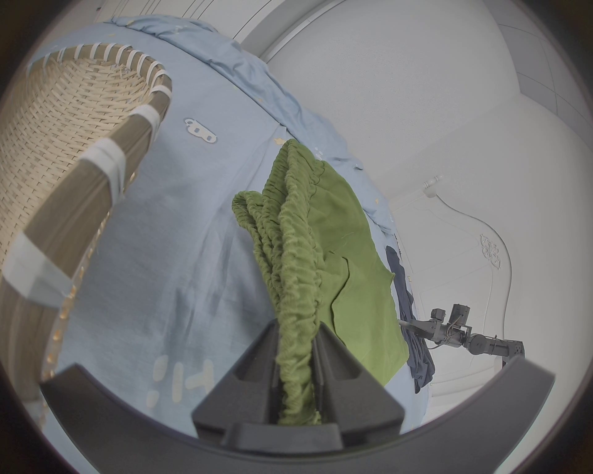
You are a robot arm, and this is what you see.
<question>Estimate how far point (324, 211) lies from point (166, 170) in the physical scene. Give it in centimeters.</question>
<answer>~14.6 cm</answer>
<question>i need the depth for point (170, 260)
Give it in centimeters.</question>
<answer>~9.2 cm</answer>
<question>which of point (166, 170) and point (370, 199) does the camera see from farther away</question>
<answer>point (370, 199)</answer>
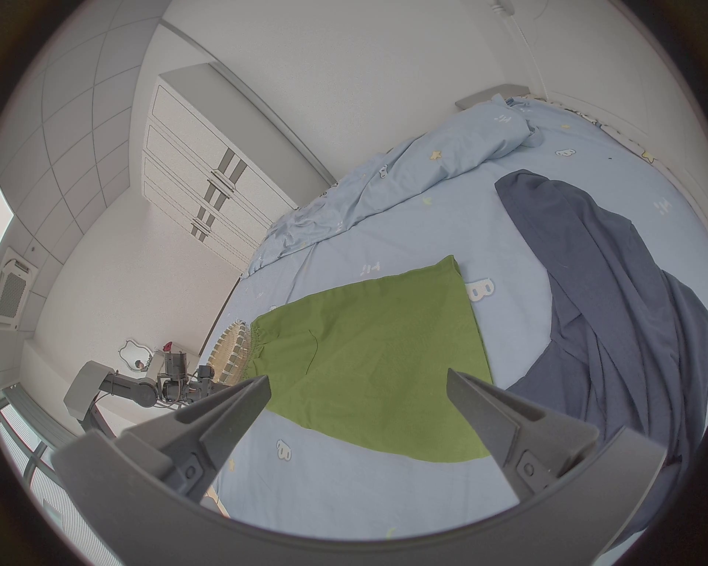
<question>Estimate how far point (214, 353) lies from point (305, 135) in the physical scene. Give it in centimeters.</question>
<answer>~160.9 cm</answer>
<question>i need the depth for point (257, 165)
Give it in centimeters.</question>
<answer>~107.0 cm</answer>
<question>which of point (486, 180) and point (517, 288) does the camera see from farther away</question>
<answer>point (486, 180)</answer>
